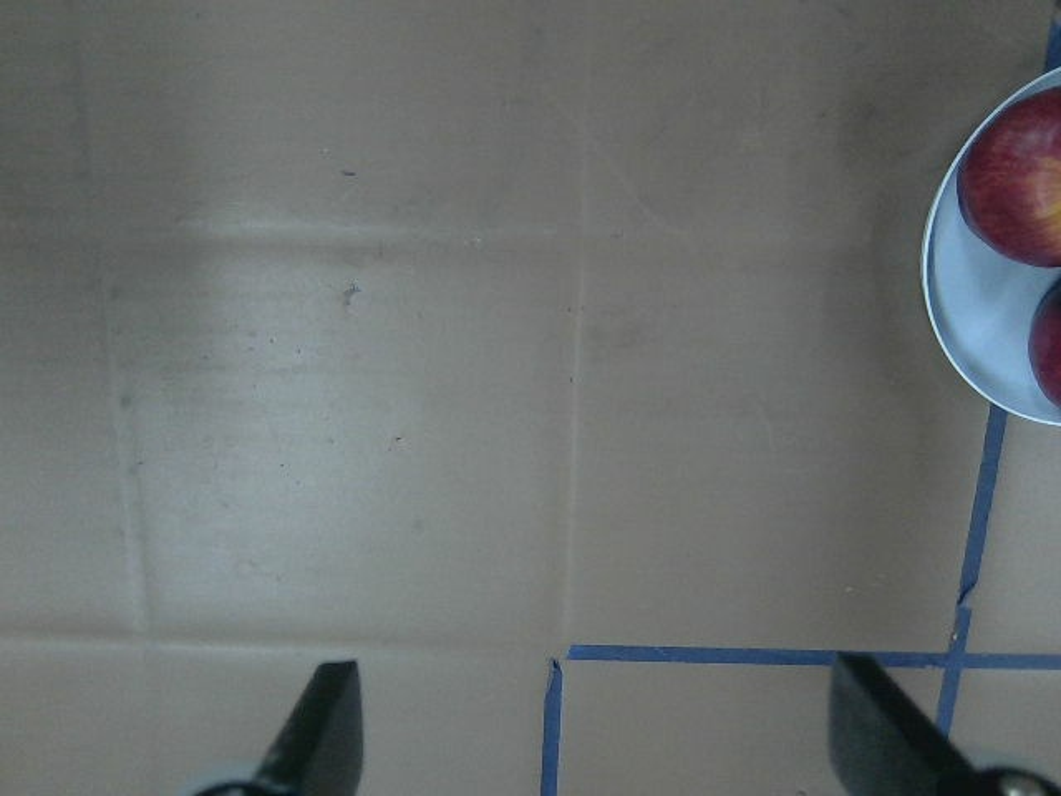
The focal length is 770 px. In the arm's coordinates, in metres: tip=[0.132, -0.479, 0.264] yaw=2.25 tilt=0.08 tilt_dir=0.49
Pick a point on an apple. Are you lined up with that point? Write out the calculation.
Apple: at (1012, 166)
Where the gripper would land: (564, 421)
Gap right in the image ~ 0.194 m
Gap up in the image ~ 0.125 m
Image right, in the arm's axes = (cos(yaw), sin(yaw)) = (cos(2.25), sin(2.25)) = (-0.628, 0.778)
Image up, in the arm's axes = (-sin(yaw), cos(yaw)) = (-0.778, -0.628)
Move = gap right * image right + gap up * image up = 0.194 * (-0.628, 0.778) + 0.125 * (-0.778, -0.628) = (-0.219, 0.072) m
Target = tip + move = (0.132, -0.479) + (-0.219, 0.072) = (-0.087, -0.407) m
Distance to move = sqrt((-0.219)**2 + 0.072**2) = 0.231 m
Lined up (within 0.02 m)? 0.231 >= 0.02, so no
